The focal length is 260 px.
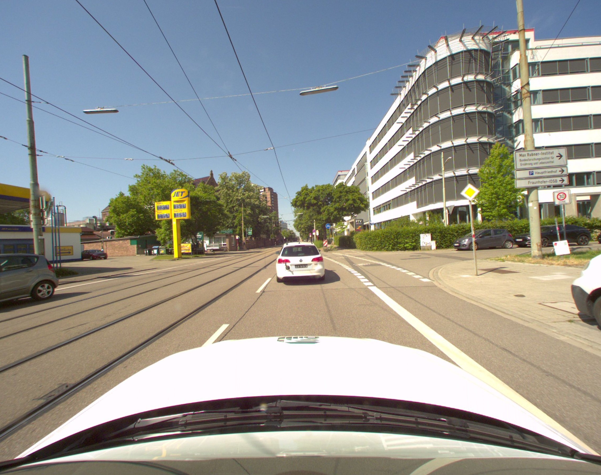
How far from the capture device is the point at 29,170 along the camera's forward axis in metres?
12.3

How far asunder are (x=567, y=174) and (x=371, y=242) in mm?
24496

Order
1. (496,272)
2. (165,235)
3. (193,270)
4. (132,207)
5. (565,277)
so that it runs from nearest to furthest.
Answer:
(565,277)
(496,272)
(193,270)
(165,235)
(132,207)

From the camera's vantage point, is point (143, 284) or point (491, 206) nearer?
point (143, 284)

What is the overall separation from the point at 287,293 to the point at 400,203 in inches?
1352

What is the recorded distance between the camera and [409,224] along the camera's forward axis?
88.3ft

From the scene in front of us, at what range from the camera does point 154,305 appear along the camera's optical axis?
669 centimetres

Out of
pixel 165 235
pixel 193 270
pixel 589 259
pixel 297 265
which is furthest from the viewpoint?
pixel 165 235

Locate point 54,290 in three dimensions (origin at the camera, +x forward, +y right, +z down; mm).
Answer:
(8541, -8416, 1778)

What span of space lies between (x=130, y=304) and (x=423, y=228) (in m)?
21.8

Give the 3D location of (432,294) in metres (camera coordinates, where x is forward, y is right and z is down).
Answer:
(6.77, 3.43, 1.46)

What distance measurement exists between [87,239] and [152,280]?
59.2m

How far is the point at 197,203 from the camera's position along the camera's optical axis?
38.7 meters

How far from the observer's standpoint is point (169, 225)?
34.0 metres

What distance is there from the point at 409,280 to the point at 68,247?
40962mm

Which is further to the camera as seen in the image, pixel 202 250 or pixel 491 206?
pixel 202 250

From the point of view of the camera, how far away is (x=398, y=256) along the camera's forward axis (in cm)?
1723

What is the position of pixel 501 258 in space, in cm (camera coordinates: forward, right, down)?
(1223, 942, 95)

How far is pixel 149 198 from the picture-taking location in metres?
49.5

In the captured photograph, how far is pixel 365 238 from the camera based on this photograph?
26033 mm

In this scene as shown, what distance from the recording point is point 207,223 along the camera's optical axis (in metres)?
39.9

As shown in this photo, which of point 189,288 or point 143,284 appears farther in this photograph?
point 143,284

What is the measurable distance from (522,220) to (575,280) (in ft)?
86.6
